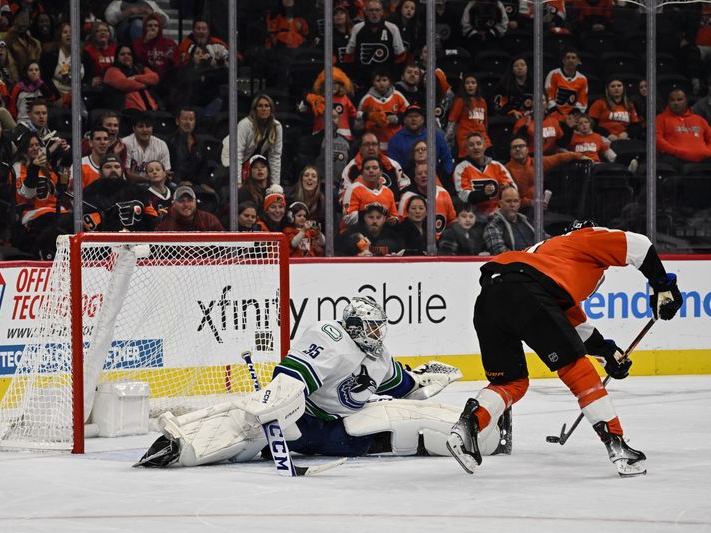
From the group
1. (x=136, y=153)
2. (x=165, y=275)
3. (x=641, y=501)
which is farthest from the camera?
(x=136, y=153)

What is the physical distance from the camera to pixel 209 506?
357 inches

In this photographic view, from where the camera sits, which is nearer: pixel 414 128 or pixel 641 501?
pixel 641 501

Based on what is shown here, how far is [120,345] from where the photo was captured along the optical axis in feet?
44.7

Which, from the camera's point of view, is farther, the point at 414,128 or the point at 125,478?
the point at 414,128

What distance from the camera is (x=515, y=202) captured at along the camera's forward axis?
20.2m

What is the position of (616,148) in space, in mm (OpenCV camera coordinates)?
(2101, -950, 20732)

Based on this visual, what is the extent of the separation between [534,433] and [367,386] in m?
2.27

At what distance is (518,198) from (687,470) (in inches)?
381

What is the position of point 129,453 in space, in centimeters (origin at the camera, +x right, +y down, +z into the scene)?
(-106, 87, 1205)

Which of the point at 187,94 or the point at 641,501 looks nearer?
the point at 641,501

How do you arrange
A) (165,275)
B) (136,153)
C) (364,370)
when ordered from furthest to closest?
(136,153) → (165,275) → (364,370)

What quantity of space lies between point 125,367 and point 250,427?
2.83 meters

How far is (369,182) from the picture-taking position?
64.1 feet

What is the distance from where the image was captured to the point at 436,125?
1987 centimetres

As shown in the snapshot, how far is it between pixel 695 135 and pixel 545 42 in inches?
61.1

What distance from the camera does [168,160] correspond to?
18.4 m

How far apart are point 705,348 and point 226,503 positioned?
1071 centimetres

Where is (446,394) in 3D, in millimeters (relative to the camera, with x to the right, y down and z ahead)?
(600, 843, 16968)

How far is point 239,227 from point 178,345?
195 inches

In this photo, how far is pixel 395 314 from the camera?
18203 mm

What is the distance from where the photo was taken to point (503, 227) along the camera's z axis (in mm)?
20092

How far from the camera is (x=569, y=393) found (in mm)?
16982
